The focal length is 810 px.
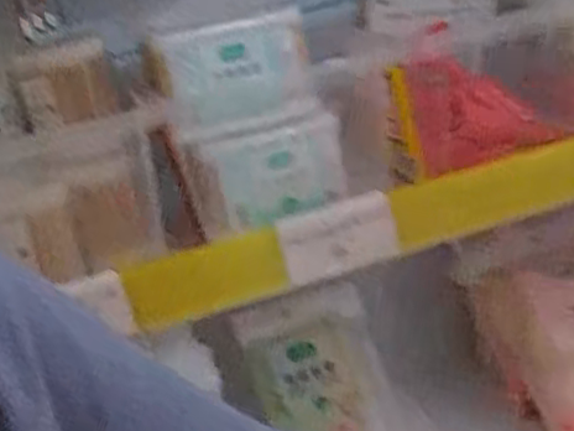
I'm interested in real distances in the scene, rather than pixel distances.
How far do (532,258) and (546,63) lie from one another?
9.38 inches

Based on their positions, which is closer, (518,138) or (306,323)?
(518,138)

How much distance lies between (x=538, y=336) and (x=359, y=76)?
0.418 metres

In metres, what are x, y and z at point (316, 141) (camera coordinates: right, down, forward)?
(0.019, -0.050, 0.548)

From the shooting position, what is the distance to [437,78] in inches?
22.66

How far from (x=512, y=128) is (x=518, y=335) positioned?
29.9 centimetres

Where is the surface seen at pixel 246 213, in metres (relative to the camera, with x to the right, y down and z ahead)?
(-0.027, -0.001, 0.551)

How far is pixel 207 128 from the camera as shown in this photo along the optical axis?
1.774 ft

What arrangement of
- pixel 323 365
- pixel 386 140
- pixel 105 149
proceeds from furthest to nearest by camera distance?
1. pixel 323 365
2. pixel 386 140
3. pixel 105 149

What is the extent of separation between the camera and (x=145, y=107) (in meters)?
0.506

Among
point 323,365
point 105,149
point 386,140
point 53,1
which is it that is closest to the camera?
point 105,149

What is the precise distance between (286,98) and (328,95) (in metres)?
0.028

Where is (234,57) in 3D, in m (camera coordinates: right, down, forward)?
(-0.034, -0.101, 0.519)

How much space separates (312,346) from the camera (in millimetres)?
774

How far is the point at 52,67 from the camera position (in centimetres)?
53.9

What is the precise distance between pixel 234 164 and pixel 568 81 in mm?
272

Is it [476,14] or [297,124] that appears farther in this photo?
[476,14]

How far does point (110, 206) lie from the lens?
527 millimetres

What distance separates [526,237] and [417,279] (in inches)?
4.49

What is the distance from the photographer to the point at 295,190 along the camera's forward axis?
543mm

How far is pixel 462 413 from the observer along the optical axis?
79.9 centimetres

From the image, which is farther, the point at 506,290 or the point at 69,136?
the point at 506,290

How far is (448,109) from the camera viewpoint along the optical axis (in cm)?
60.1
